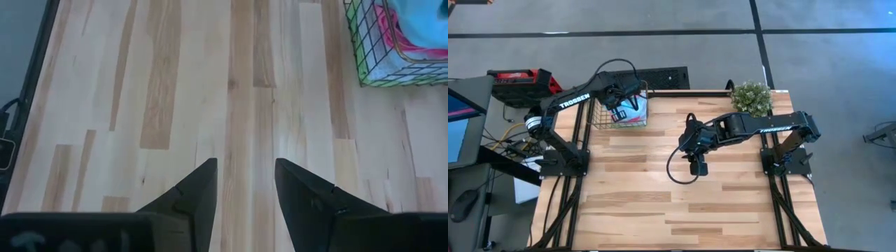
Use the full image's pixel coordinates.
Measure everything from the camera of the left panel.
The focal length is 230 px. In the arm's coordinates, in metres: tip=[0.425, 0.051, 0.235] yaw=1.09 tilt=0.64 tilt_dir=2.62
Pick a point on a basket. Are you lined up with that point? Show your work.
Basket: pixel (381, 66)
Spot straight below the gripper: (226, 183)
Offset right in the image ≈ 0.226 m
Offset up in the image ≈ 0.165 m
Image right, in the arm's axes = (cos(yaw), sin(yaw)) = (cos(1.09), sin(1.09)) = (0.462, 0.887)
Image up, in the arm's axes = (-sin(yaw), cos(yaw)) = (-0.887, 0.462)
Move = offset right × image right + offset up × image up = 0.226 × (0.462, 0.887) + 0.165 × (-0.887, 0.462) = (-0.042, 0.277) m
Target = tip + move = (0.425, 0.051) + (-0.042, 0.277) = (0.383, 0.328) m
Length of the move = √((-0.042)² + 0.277²) = 0.280 m
Lined up (within 0.02 m)? 0.280 ≥ 0.02, so no
